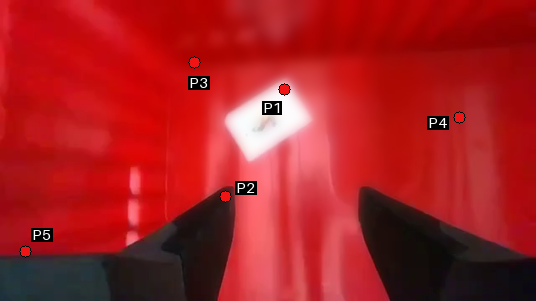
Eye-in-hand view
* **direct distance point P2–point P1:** 26.3 cm.
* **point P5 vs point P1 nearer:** Point P5.
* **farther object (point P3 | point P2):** Point P3.
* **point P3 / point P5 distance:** 25.3 cm.
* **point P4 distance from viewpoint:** 31.2 cm.
